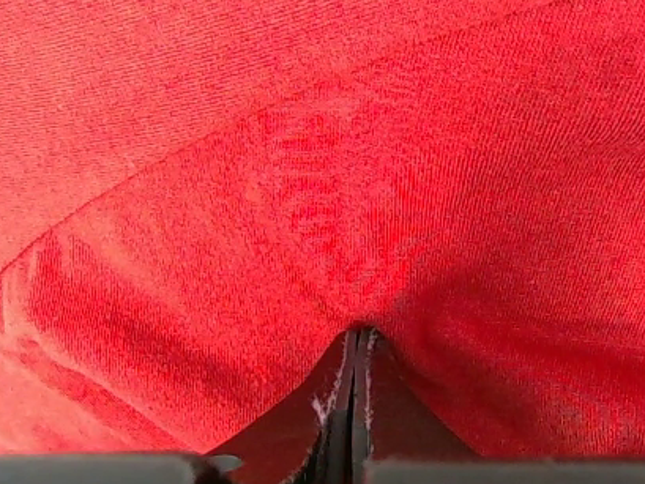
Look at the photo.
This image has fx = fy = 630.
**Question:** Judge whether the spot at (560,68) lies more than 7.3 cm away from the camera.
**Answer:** Yes.

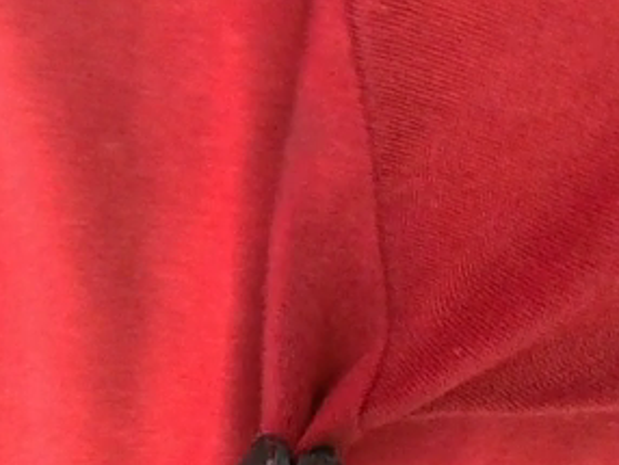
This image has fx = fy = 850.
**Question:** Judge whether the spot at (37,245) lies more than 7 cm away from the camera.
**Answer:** Yes.

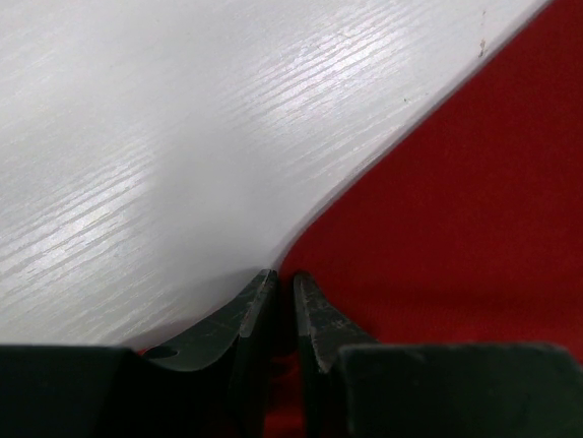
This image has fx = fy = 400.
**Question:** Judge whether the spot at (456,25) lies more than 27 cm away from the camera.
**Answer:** No.

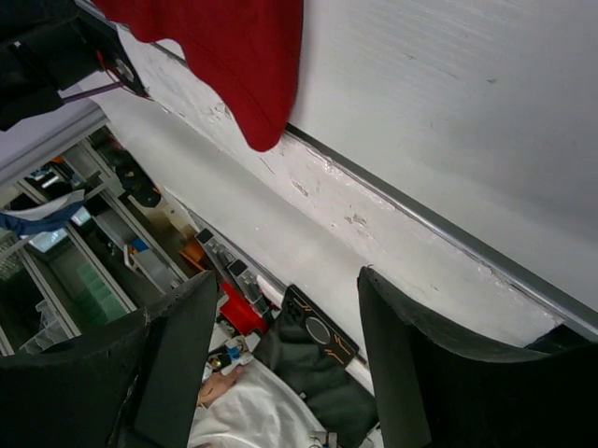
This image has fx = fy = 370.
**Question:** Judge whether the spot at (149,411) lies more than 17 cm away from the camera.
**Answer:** No.

